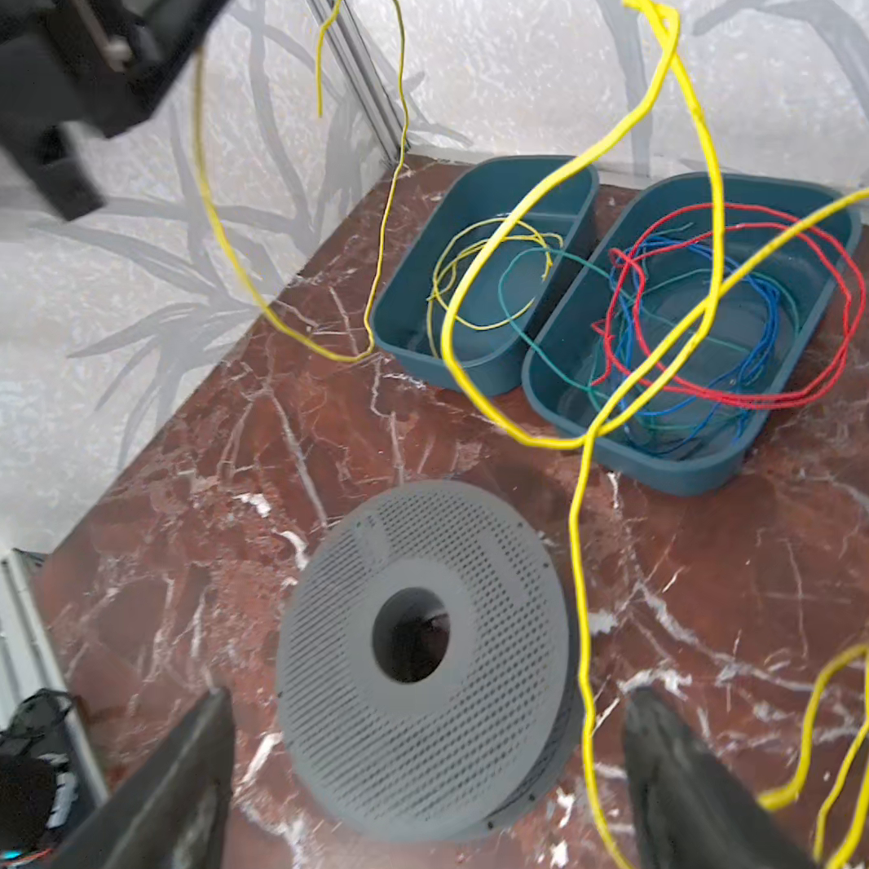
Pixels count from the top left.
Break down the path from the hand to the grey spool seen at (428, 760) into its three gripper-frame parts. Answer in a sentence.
To bring the fingertips to the grey spool, the gripper must move 0.6 centimetres right, 22.1 centimetres down and 12.7 centimetres forward.
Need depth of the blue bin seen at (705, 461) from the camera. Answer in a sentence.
The photo places the blue bin seen at (705, 461) at a depth of 33.1 centimetres.
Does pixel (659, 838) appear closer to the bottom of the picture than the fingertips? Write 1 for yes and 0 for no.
1.
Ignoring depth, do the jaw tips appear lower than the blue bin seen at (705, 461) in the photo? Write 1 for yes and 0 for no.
1.
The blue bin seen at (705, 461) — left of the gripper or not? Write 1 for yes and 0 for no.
0
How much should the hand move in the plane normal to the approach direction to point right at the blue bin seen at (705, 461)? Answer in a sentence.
The sideways and vertical offset from the gripper's axis to the blue bin seen at (705, 461) is 17.4 centimetres right and 9.5 centimetres down.
